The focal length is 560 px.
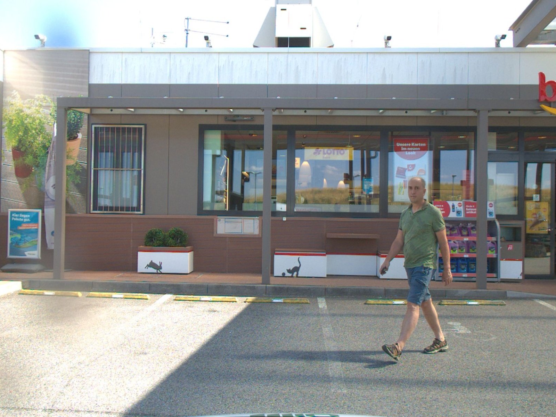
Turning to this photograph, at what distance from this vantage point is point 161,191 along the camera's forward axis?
1137cm

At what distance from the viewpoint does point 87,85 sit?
449 inches

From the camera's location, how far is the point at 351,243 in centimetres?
1117

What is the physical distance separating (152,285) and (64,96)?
3578 millimetres

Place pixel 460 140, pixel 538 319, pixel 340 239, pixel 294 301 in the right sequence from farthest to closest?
pixel 460 140 > pixel 340 239 > pixel 294 301 > pixel 538 319

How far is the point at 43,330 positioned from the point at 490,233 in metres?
8.16

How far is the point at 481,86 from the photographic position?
11.2m

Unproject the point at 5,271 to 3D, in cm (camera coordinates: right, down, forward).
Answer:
(-523, 116, 1065)

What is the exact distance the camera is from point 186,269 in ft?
35.4

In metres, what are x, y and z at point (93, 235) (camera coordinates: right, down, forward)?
(-3.74, 0.53, 11.32)

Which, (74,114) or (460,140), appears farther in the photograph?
(460,140)

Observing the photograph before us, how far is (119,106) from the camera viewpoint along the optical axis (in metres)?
9.78

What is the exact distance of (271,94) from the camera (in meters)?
11.4

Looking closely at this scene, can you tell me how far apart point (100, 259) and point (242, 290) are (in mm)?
3562

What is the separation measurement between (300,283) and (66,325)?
4137 mm

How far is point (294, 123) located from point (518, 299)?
16.9 ft

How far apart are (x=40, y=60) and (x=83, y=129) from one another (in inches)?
65.2

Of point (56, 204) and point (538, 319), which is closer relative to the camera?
point (538, 319)

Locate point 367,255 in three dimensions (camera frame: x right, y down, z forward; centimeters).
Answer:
(177, 88, 1113)

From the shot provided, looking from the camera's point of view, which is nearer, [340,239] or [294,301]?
[294,301]

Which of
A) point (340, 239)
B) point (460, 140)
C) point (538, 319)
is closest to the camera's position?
point (538, 319)

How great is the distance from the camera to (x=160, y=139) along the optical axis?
37.4ft

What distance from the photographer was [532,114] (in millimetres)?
11145
